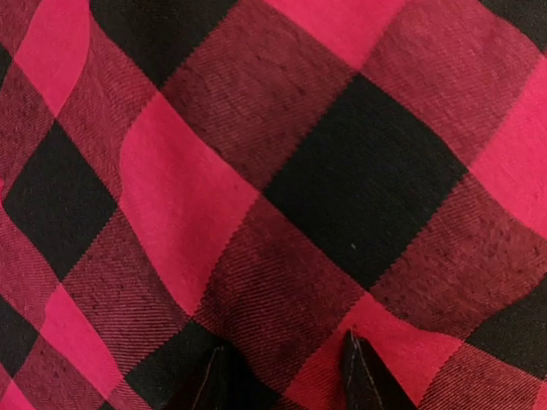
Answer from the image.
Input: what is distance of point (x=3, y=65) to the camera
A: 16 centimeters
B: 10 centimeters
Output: B
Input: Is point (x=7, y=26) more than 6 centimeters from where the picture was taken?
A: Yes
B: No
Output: A
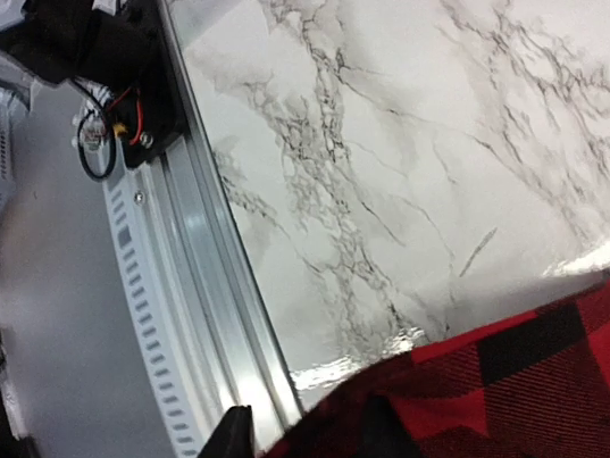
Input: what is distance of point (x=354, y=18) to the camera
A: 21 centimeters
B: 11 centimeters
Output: A
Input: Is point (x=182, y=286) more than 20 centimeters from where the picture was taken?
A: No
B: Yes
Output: B
